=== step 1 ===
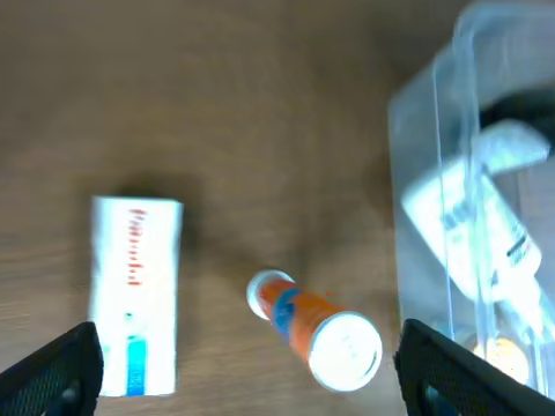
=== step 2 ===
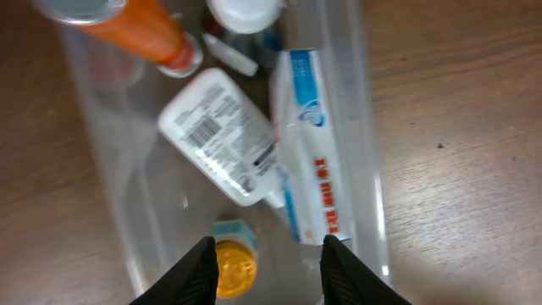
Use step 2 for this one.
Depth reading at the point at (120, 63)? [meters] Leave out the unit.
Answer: 0.212
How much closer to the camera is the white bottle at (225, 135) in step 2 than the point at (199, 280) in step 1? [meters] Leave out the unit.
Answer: 0.067
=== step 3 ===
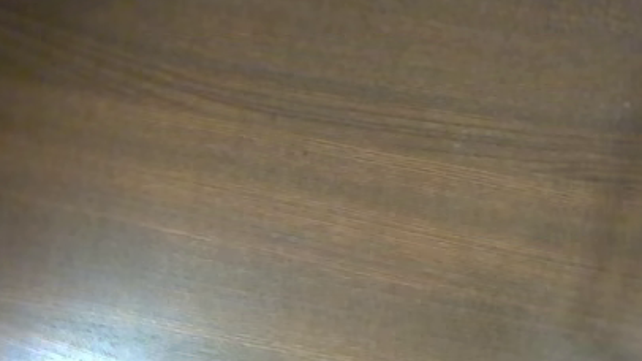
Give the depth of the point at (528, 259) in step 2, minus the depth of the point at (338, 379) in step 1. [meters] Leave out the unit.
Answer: 0.149
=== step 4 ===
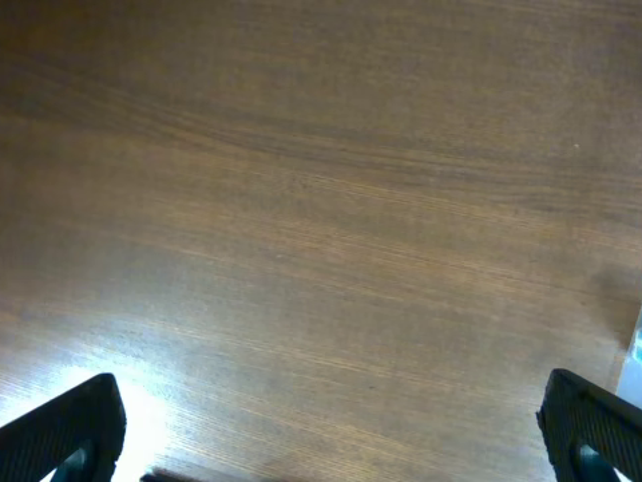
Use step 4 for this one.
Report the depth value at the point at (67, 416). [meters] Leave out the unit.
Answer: 0.078
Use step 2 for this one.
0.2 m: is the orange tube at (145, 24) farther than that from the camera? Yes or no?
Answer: No.
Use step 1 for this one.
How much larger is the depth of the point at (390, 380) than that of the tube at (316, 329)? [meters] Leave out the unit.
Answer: 0.143
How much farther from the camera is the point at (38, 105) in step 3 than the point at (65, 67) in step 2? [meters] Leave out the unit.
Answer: 0.244
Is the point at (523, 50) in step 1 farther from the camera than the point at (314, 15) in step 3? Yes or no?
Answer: No.
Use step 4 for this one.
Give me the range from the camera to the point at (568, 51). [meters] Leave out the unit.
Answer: 0.365
